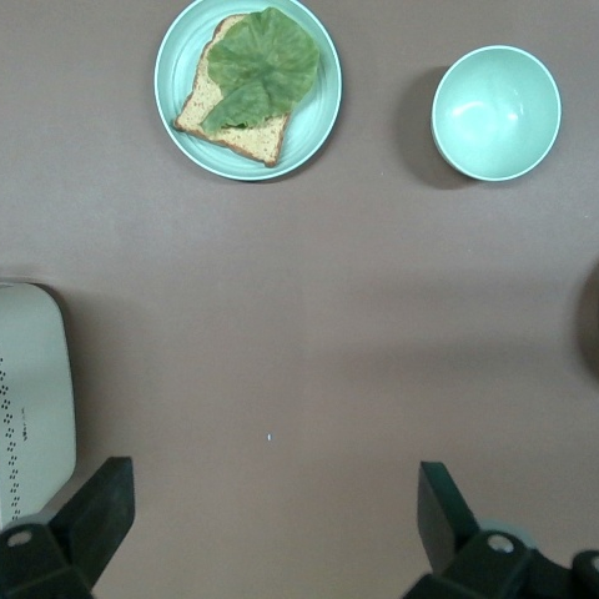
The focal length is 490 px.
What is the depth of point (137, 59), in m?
0.525
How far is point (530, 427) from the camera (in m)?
0.592
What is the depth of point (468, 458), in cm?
59.5
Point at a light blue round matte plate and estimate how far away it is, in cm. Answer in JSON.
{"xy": [191, 31], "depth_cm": 51.3}
